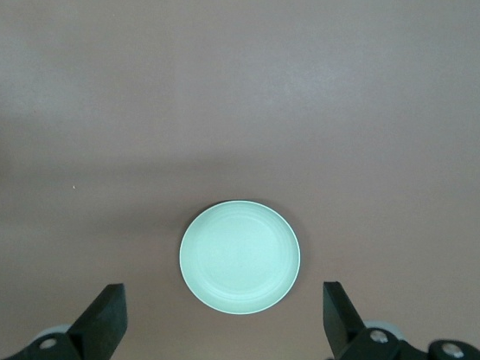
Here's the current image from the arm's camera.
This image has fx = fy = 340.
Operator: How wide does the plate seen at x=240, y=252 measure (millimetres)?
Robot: Roughly 224 millimetres.
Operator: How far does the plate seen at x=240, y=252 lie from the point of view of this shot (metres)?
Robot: Roughly 0.636 metres.
